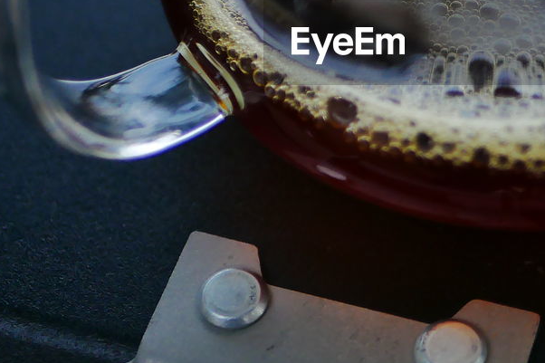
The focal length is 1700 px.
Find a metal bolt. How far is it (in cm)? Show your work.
Location: (450, 352)
Opposite edges: (413, 355), (486, 348)
Span in the image = sqrt((486 - 413)^2 + (355 - 348)^2) = 73 px
Real span: about 1.0 cm
Depth = focal length * real span / span in the image = 1700 * 1.0 / 73 = 23.3 cm
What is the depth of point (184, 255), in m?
0.244
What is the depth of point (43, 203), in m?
0.252
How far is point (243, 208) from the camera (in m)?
0.250
